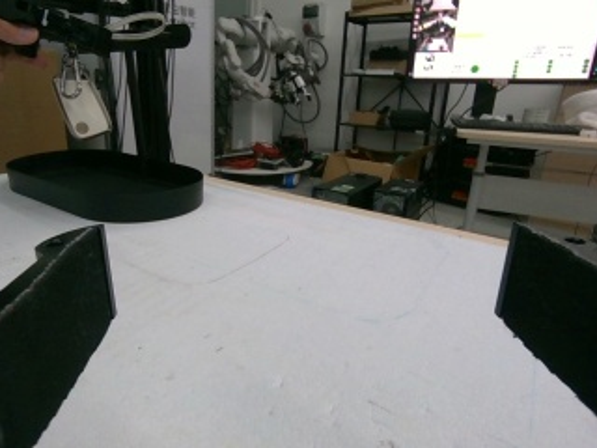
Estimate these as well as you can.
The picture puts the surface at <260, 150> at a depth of 3.17 m.
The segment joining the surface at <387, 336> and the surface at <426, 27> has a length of 1.62 m.
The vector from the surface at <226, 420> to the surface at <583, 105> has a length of 1.72 m.
